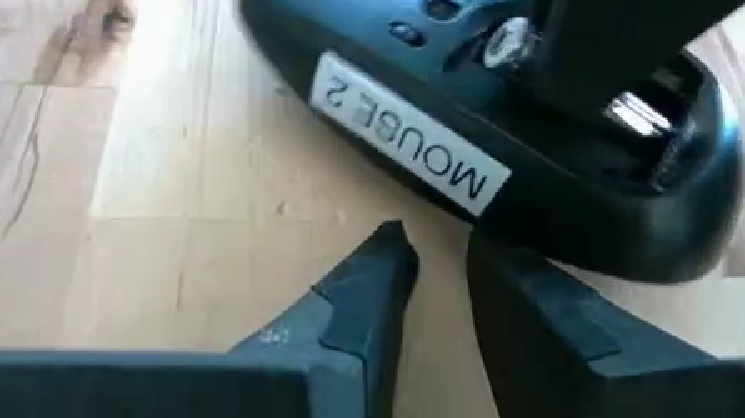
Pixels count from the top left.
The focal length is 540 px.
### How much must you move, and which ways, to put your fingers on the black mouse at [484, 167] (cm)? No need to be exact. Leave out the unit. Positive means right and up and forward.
(1, 2, -1)

